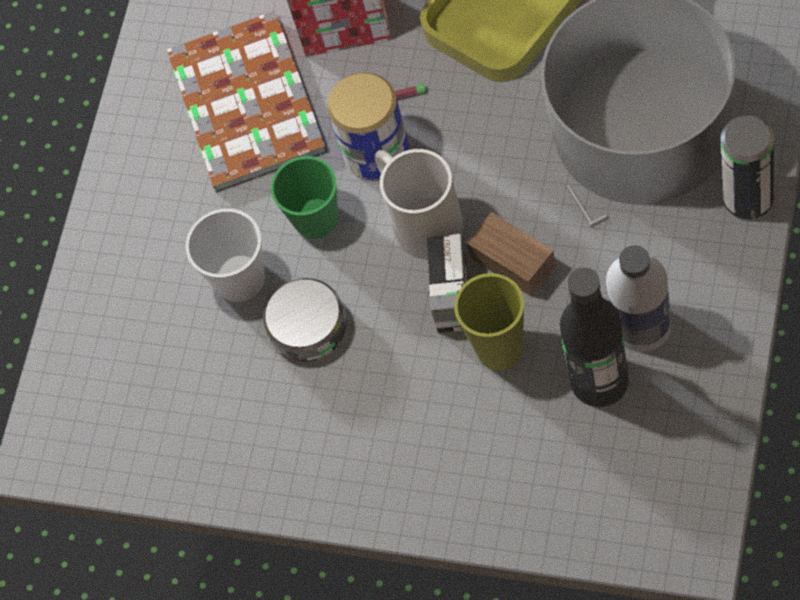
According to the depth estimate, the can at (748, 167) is 2.38 m from the camera.
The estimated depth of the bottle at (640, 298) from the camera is 2.34 m.
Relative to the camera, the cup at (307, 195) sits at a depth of 2.56 m.
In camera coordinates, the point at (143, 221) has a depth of 2.59 m.
